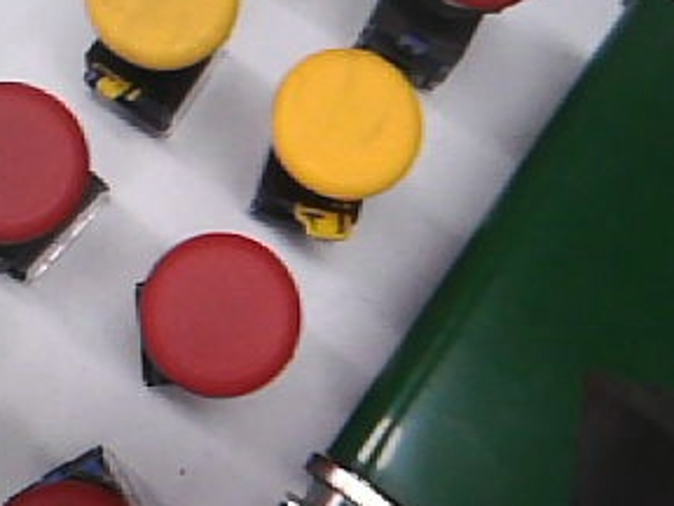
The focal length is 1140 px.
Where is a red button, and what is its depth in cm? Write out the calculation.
Pixel: (218, 303)
Endpoints: (211, 236), (229, 394)
Apparent size = sqrt((229 - 211)^2 + (394 - 236)^2) = 159 px
True size: about 3.7 cm
Depth = focal length * true size / apparent size = 1140 * 3.7 / 159 = 26.5 cm
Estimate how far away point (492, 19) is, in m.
0.37
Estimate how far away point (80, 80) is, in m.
0.35
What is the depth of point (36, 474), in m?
0.33
